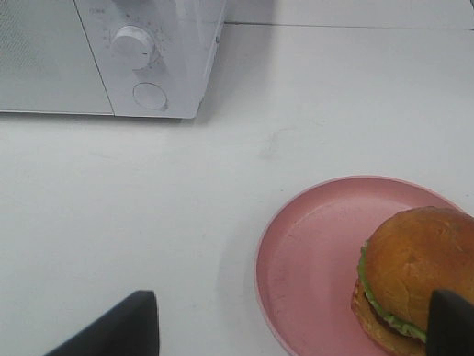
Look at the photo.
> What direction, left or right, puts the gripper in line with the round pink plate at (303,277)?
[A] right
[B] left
A
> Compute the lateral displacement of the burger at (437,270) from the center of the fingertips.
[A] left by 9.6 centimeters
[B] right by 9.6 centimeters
B
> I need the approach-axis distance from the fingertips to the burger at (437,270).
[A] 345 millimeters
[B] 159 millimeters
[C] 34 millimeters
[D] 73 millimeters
B
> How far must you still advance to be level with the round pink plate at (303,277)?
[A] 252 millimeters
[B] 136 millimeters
A
